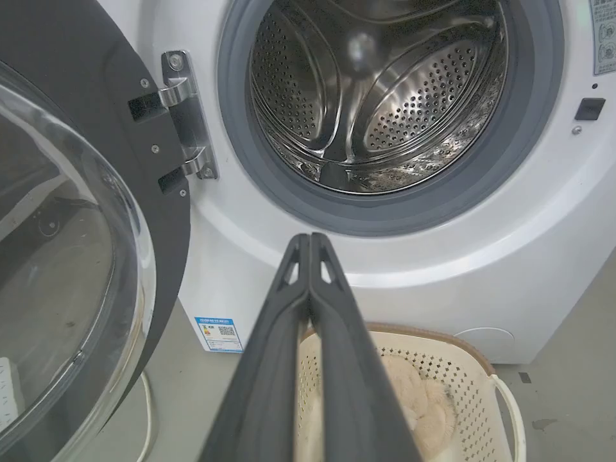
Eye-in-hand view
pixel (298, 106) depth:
41.0 cm
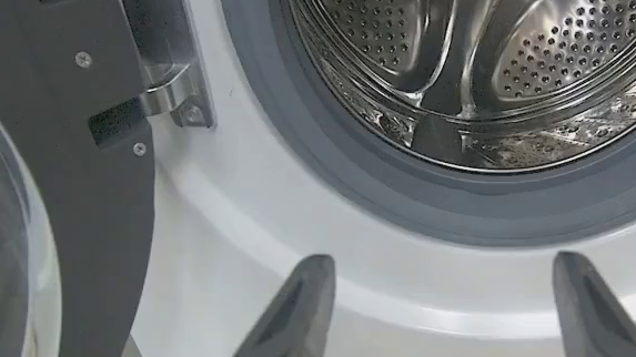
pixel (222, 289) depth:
44.2 cm
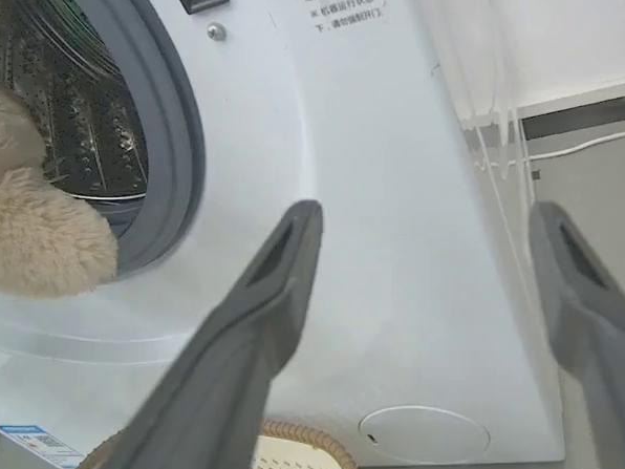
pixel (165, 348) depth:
45.0 cm
